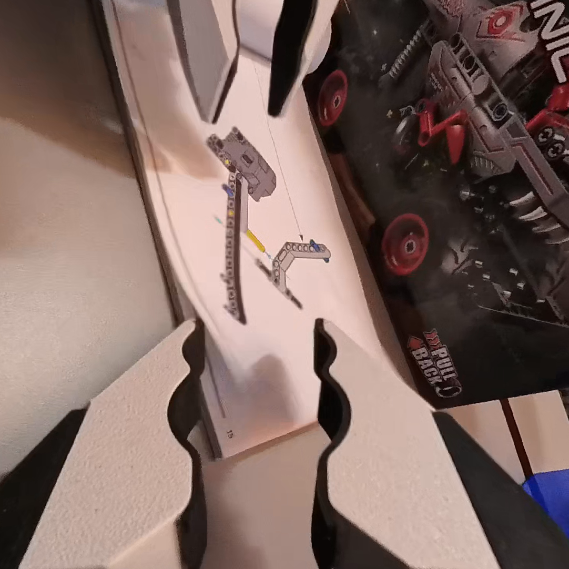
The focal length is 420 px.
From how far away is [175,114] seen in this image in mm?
195

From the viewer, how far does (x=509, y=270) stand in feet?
0.734

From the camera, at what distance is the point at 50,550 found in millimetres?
56

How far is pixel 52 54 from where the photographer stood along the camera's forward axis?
0.538 feet

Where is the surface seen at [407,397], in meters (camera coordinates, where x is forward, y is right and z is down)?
(0.095, 0.028, 0.027)

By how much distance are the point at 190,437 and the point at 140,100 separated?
13.6 cm

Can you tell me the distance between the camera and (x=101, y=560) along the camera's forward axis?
5.5cm

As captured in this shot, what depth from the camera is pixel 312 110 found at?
28.6cm

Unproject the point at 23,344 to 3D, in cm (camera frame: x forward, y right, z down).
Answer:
(11.5, -7.5, 1.8)

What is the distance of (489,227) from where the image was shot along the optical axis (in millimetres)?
228

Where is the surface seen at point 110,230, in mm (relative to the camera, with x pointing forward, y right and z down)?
(151, -61, -17)

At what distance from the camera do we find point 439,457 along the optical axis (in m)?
0.078

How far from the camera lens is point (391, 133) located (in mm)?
255

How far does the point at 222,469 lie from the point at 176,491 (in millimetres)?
83
